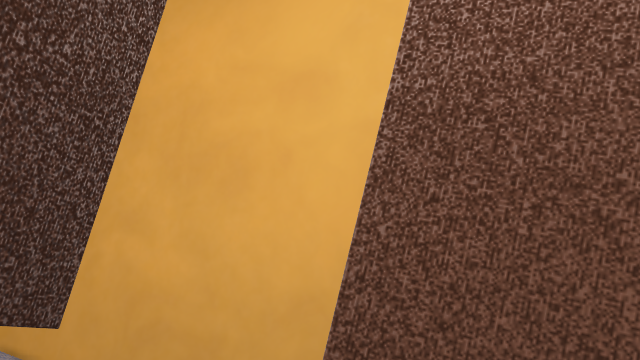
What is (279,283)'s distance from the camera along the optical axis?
2124 mm

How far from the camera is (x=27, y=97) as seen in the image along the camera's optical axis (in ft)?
1.823

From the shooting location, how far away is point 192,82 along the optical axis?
2.512 metres

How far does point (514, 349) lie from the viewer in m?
0.475

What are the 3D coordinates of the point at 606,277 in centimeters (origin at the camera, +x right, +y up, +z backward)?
(22.7, -7.7, -46.6)

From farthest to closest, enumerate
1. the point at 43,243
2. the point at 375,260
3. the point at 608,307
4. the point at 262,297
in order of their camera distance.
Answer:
the point at 262,297 > the point at 43,243 > the point at 375,260 > the point at 608,307

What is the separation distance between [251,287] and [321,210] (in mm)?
383

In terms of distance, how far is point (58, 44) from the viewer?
57.8 cm

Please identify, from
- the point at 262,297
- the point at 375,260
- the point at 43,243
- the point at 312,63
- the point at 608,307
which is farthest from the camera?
the point at 312,63

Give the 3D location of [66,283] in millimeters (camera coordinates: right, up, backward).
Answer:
(-274, -112, -636)

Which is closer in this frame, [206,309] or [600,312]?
[600,312]

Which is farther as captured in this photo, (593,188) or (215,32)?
(215,32)

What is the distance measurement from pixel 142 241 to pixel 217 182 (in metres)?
0.396

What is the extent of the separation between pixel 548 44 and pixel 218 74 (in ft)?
6.784

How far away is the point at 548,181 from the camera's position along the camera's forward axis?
50.1 centimetres

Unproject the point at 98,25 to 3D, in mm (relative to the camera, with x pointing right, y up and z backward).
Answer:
(-234, 163, -620)

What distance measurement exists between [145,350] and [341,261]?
0.844 m

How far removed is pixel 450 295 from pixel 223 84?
6.806ft

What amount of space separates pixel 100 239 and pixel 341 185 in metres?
1.070

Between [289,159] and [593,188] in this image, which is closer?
[593,188]

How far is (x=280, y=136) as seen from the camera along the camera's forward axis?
2.287 m

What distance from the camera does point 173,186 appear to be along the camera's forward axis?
2401 mm

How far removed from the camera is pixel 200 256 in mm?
2268
